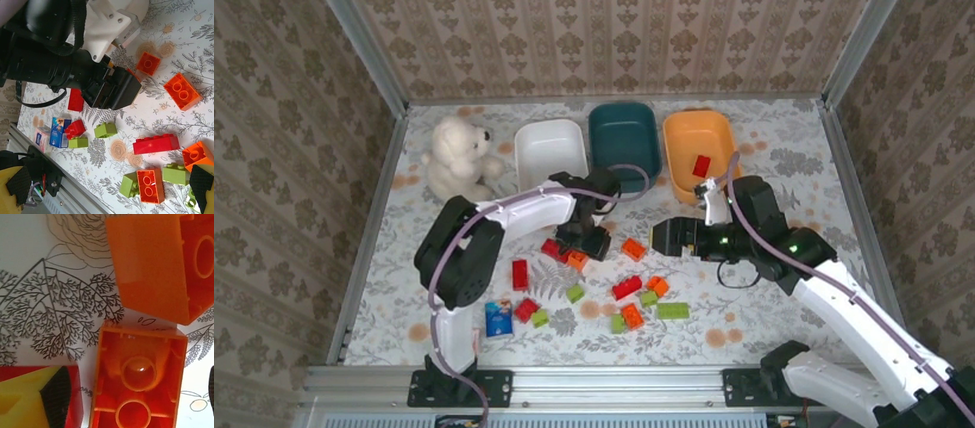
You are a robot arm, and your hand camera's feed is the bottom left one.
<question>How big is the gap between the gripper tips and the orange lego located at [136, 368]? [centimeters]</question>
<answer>approx. 0.4 cm</answer>
